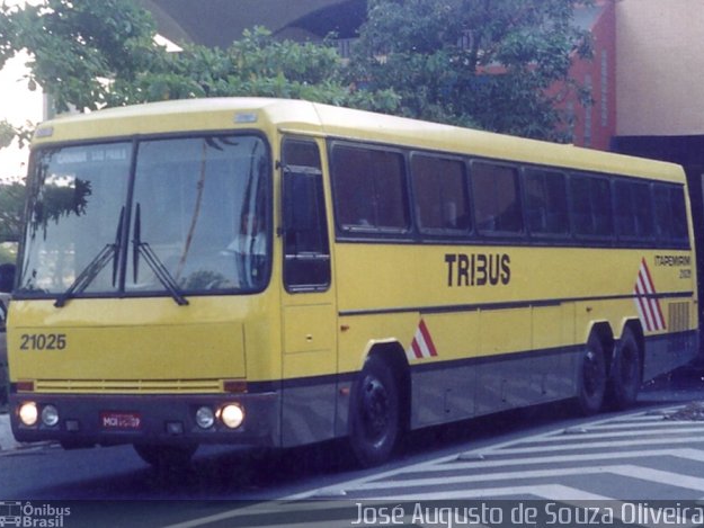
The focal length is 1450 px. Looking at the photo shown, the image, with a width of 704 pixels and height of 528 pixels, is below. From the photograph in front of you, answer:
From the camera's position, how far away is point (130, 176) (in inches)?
439

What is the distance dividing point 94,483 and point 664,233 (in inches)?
398

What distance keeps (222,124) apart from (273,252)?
1103 millimetres

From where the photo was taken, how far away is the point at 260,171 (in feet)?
35.5

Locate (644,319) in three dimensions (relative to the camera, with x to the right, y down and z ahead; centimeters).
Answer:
(375, 71, 1852)

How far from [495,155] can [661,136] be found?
1688cm

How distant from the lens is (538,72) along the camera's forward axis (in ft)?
77.4

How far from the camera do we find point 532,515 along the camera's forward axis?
9.55m

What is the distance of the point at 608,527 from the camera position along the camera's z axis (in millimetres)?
9003

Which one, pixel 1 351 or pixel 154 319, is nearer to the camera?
pixel 154 319

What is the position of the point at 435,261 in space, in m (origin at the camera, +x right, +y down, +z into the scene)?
(0.77, -0.02, 13.32)

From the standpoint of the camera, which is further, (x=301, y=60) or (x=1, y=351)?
(x=301, y=60)

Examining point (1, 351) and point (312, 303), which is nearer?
point (312, 303)

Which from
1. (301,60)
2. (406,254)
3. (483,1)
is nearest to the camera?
(406,254)

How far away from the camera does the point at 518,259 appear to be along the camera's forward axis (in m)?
15.1

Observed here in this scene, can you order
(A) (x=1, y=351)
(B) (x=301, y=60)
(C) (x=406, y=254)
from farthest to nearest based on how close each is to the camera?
(B) (x=301, y=60) → (A) (x=1, y=351) → (C) (x=406, y=254)

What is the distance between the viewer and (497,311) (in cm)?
1458

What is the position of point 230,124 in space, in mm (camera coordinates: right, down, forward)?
(-925, -1062, 10998)

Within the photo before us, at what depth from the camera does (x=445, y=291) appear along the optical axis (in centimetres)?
1354

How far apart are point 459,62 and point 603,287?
7640 mm

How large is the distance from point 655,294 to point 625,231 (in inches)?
48.4

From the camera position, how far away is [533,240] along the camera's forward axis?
1546cm

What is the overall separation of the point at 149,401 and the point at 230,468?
2332 millimetres
